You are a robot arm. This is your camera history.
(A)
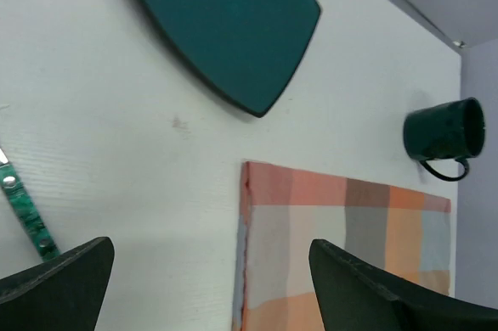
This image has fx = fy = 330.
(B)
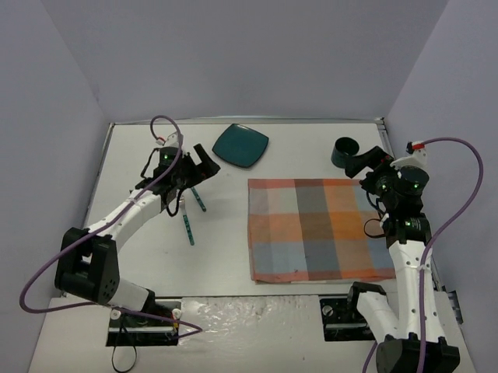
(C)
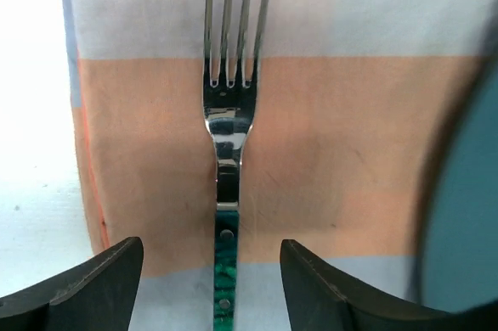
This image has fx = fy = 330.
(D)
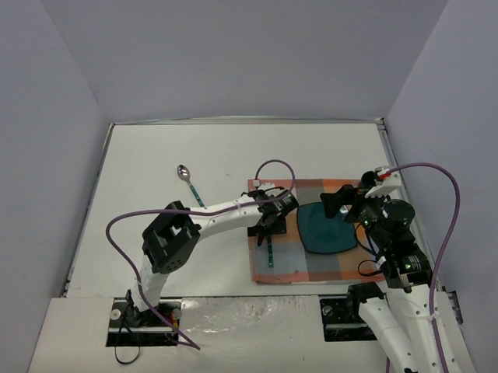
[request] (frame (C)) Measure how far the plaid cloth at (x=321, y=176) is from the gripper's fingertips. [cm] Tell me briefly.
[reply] approx 6.4 centimetres
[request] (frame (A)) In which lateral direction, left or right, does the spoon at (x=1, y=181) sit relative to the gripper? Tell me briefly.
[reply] That's left.
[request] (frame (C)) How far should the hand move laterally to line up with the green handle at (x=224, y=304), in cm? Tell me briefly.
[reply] Approximately 0.6 centimetres right.
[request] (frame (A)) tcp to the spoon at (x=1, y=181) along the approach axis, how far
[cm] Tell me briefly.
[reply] Approx. 6.6 centimetres.
